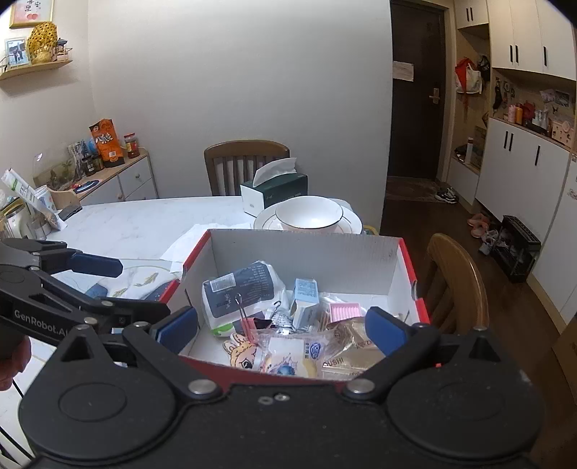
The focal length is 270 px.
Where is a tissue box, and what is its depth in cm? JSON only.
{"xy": [281, 188], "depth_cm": 60.2}
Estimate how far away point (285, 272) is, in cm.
40.2
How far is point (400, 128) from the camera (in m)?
2.49
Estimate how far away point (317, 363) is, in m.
0.25
